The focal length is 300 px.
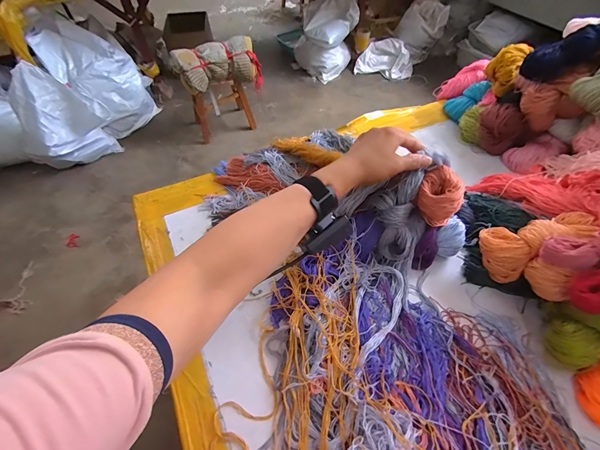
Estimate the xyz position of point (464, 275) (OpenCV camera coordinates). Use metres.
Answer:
(0.272, 0.084, 0.493)

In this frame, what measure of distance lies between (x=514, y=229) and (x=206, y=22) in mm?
2439

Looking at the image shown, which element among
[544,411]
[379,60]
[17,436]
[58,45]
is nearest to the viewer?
[17,436]

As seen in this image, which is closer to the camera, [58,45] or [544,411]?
[544,411]

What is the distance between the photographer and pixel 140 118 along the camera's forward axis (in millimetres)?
1821

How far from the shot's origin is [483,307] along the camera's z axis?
1.510 ft

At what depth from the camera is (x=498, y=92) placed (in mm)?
687

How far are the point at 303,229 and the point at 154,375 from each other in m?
0.205

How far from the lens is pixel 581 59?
56.7 centimetres

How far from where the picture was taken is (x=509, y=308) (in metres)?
0.459

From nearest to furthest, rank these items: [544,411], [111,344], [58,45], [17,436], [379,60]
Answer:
1. [17,436]
2. [111,344]
3. [544,411]
4. [58,45]
5. [379,60]

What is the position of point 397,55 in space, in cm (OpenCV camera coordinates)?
(71.9, -125.6, 220.8)

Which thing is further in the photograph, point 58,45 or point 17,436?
point 58,45

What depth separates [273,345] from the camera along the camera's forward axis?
1.388 feet

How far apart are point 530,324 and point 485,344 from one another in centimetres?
8.5

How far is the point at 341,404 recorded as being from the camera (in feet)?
1.192

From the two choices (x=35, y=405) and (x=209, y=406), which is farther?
(x=209, y=406)

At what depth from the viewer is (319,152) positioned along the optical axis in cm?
52.3

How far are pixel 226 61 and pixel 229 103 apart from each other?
1.241 feet

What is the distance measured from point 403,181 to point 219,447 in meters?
0.420

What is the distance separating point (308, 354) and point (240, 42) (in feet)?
5.130

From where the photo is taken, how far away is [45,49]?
1508 millimetres

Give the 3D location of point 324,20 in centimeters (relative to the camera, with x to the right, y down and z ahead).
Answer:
(17.2, -145.9, 213.2)
